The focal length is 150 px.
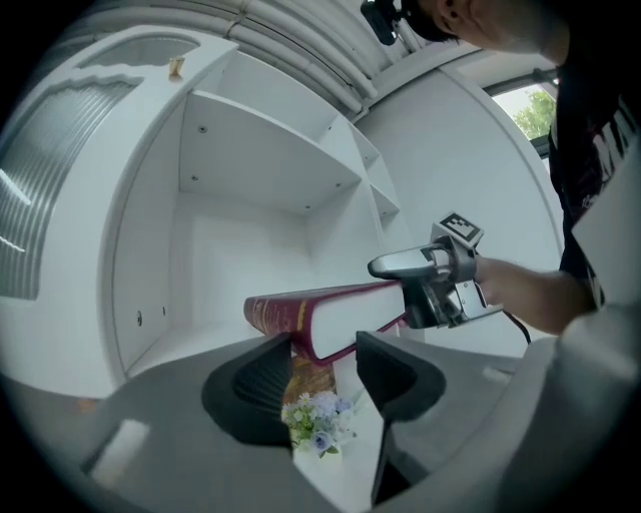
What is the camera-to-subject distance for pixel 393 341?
6.9cm

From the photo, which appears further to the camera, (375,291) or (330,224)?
(330,224)

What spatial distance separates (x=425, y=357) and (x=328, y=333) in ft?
0.19

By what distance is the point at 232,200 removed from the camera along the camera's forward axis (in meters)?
0.34

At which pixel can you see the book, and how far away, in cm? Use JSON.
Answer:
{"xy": [330, 315], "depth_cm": 9.3}

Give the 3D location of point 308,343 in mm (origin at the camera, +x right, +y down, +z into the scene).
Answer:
(-8, 52, 84)

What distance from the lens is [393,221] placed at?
0.58 metres

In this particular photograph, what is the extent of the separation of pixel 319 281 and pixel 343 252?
126 millimetres

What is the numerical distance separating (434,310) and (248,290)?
36.3 cm

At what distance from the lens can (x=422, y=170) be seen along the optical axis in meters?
0.75

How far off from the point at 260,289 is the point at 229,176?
0.892 ft

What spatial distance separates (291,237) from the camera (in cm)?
45.6

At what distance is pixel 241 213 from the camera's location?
359mm

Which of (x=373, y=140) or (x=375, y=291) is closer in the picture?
(x=375, y=291)

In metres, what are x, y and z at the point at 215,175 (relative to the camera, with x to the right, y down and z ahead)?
(-0.229, -0.177, 0.264)

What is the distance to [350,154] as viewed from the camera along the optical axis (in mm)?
403

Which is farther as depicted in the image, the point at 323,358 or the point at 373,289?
the point at 373,289

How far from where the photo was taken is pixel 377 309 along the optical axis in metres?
0.12
